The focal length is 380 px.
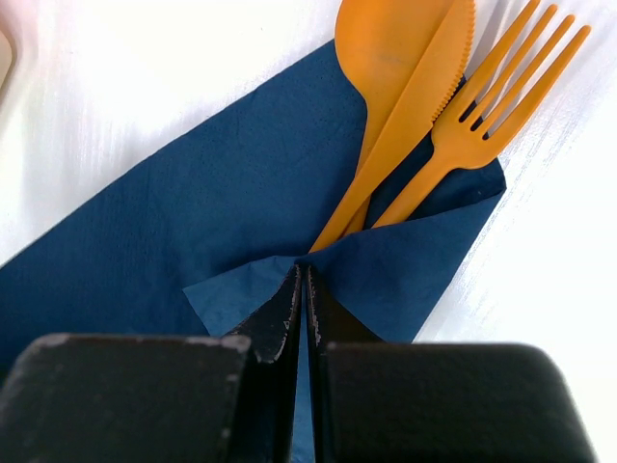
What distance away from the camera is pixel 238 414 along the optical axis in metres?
0.034

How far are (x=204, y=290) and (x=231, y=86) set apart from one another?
93 mm

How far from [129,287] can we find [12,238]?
81 millimetres

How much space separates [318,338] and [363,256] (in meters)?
0.068

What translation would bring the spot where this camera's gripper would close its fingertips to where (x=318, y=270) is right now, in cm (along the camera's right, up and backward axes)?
(0.7, 0.3, -0.2)

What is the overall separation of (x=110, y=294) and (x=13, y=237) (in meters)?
0.070

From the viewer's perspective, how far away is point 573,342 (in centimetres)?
14.1

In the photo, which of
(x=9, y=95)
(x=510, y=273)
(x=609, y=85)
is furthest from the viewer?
(x=9, y=95)

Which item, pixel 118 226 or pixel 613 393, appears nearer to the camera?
pixel 613 393

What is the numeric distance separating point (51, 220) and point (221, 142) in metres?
0.116

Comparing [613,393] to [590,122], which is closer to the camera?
[590,122]

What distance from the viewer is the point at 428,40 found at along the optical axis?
110 millimetres

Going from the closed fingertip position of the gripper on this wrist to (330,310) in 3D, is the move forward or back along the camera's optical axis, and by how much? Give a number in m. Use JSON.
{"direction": "back", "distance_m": 0.050}

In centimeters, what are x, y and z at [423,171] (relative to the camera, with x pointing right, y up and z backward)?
(3.9, 2.1, -12.8)

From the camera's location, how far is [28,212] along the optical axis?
203mm

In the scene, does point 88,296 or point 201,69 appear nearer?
point 201,69

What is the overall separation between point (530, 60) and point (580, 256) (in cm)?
7.0

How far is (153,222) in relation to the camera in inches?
7.06

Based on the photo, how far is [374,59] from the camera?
0.386 feet

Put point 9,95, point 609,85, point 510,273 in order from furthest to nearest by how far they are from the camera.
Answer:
point 9,95
point 510,273
point 609,85

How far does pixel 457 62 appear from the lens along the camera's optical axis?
105 millimetres

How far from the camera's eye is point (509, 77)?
0.381 ft

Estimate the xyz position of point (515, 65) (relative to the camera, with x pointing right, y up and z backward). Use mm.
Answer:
(64, 52, -115)

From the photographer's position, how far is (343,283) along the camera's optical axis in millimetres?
152

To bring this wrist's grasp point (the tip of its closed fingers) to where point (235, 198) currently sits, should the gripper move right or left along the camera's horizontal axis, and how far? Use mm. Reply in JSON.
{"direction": "left", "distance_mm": 28}

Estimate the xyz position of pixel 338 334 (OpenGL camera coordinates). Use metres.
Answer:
(0.007, -0.023, -0.083)

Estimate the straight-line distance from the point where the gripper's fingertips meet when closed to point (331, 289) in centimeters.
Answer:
1.4
